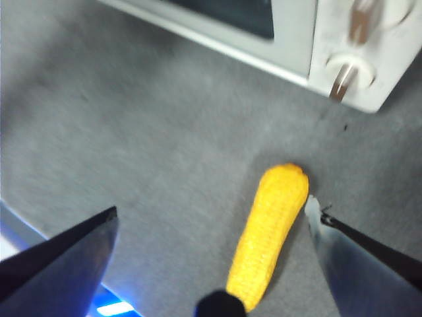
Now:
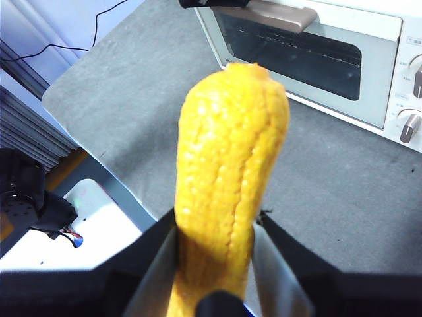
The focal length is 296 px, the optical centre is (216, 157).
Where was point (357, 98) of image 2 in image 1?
[272, 36]
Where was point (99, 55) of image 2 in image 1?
out of view
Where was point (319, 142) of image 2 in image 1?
[232, 96]
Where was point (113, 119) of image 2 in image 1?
out of view
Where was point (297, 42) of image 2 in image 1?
out of view
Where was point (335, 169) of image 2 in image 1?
[253, 133]
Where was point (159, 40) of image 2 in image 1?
out of view
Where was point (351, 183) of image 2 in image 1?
[272, 152]
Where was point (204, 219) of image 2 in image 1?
moved
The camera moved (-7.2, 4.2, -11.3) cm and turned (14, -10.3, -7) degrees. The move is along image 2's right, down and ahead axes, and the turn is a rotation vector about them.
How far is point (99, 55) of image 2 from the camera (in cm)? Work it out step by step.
Same point in image 1: out of view, so can't triangulate
Depth ~ 77.4 cm
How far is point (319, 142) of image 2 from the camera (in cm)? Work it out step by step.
Same point in image 1: (232, 96)
Lens distortion: small
With the camera's turn undone = (232, 96) rotated by (-14, 10.3, 7) degrees = (289, 174)
Parallax in y = 174 - 142 = 32 px
Pixels from centre = 174 - 157 = 17 px
Depth = (focal length * move down - pixels from centre * move ahead) / parallax = (296 * 4.2 - 17 * (-11.3)) / 32 = (1243.2 - (-192.1)) / 32 = 1435.3 / 32 = 44.9 cm
